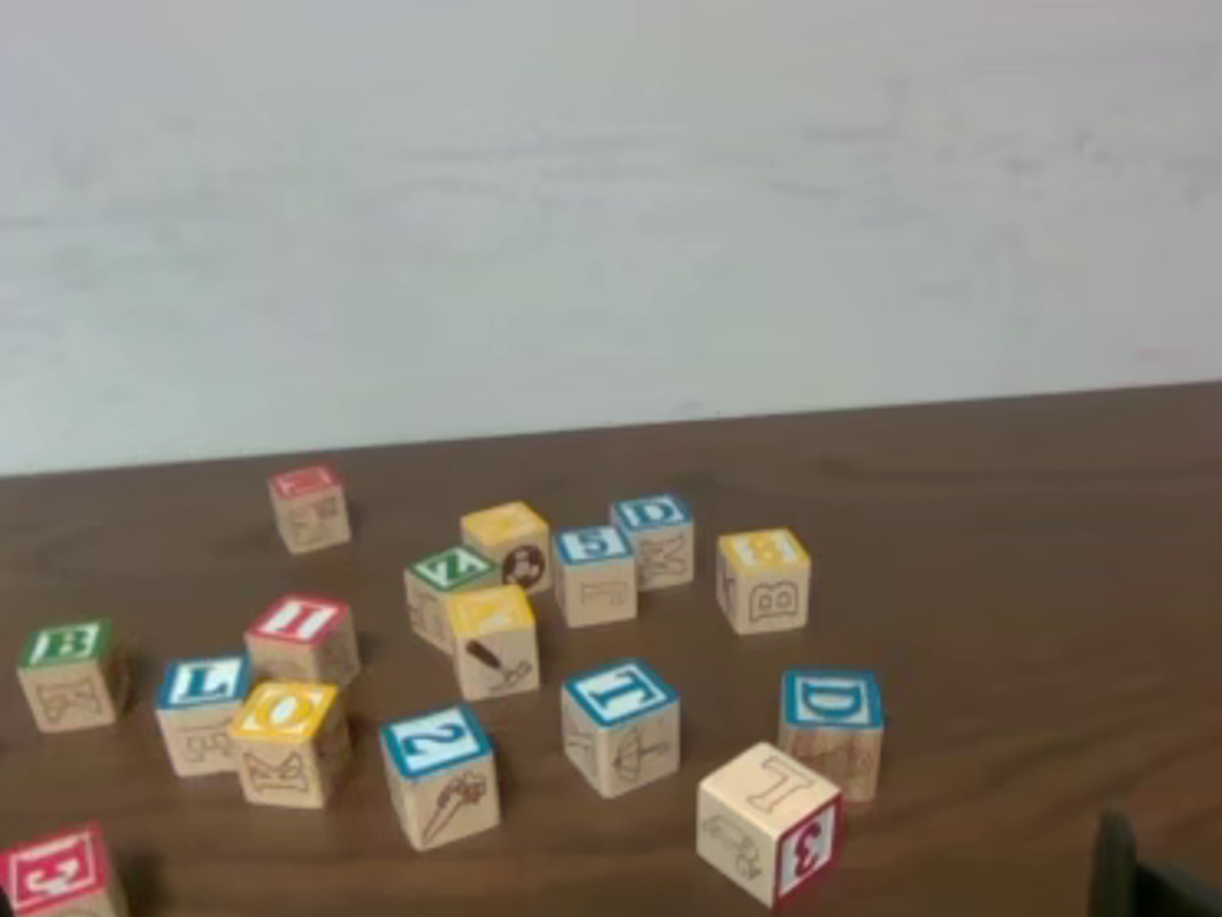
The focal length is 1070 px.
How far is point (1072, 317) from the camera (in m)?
0.606
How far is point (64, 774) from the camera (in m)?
0.382
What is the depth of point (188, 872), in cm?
33.6
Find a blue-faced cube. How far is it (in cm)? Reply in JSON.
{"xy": [619, 708], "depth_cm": 34.6}
